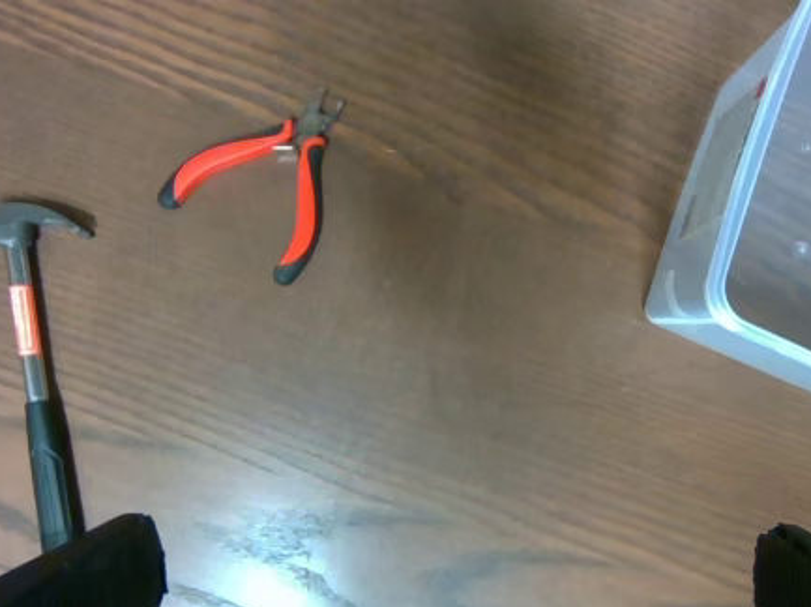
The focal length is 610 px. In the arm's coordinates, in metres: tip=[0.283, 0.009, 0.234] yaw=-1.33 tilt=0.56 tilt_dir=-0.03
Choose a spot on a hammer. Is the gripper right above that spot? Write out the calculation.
Hammer: at (10, 223)
Going straight down, the gripper lands at: (386, 433)
Gap right in the picture ≈ -0.194 m
Gap up in the picture ≈ 0.107 m
Picture right, in the arm's axes = (cos(yaw), sin(yaw)) = (cos(-1.33), sin(-1.33)) = (0.238, -0.971)
Picture up, in the arm's axes = (-sin(yaw), cos(yaw)) = (0.971, 0.238)
Move = gap right · picture right + gap up · picture up = -0.194 · (0.238, -0.971) + 0.107 · (0.971, 0.238) = (0.058, 0.214) m
Target = tip + move = (0.283, 0.009) + (0.058, 0.214) = (0.341, 0.223) m
Distance to move = √(0.058² + 0.214²) = 0.222 m
Lined up (within 0.02 m)? 0.222 ≥ 0.02, so no
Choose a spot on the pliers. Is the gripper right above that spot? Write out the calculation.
Pliers: at (296, 133)
Going straight down, the gripper lands at: (386, 433)
Gap right in the picture ≈ -0.053 m
Gap up in the picture ≈ 0.165 m
Picture right, in the arm's axes = (cos(yaw), sin(yaw)) = (cos(-1.33), sin(-1.33)) = (0.238, -0.971)
Picture up, in the arm's axes = (-sin(yaw), cos(yaw)) = (0.971, 0.238)
Move = gap right · picture right + gap up · picture up = -0.053 · (0.238, -0.971) + 0.165 · (0.971, 0.238) = (0.148, 0.091) m
Target = tip + move = (0.283, 0.009) + (0.148, 0.091) = (0.431, 0.100) m
Distance to move = √(0.148² + 0.091²) = 0.174 m
Lined up (within 0.02 m)? 0.174 ≥ 0.02, so no
